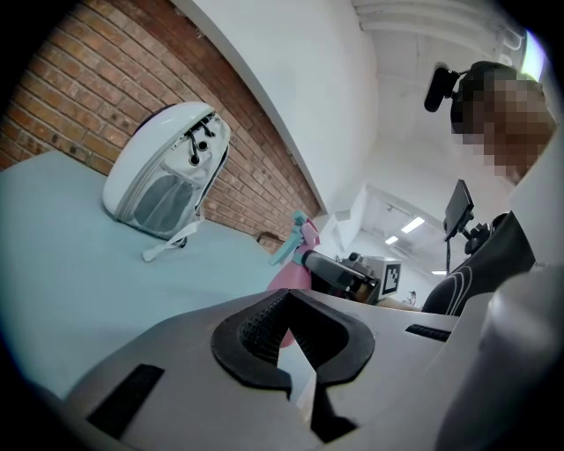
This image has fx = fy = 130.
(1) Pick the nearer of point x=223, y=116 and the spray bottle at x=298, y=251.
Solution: the spray bottle at x=298, y=251
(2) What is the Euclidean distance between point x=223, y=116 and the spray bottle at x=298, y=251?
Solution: 27.3 in
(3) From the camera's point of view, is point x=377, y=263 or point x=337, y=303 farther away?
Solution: point x=377, y=263
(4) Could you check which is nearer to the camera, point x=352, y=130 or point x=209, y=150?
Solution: point x=209, y=150
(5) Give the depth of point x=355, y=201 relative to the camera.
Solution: 63.9 in
